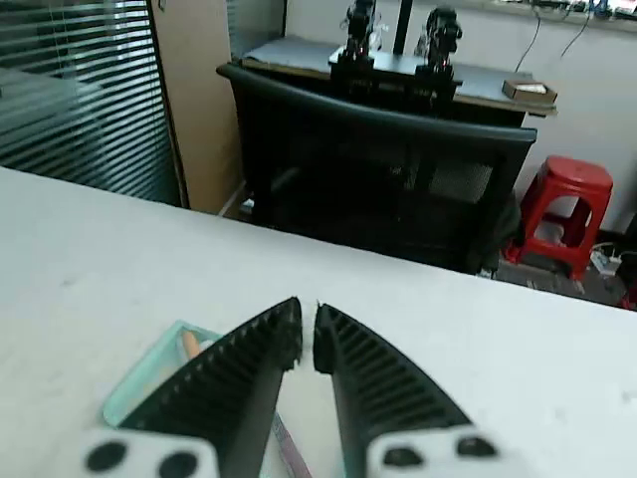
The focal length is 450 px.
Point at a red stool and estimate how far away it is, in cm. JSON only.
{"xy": [562, 176], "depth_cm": 181.5}
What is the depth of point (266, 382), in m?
0.107
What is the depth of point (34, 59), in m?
0.838
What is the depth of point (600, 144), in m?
1.992
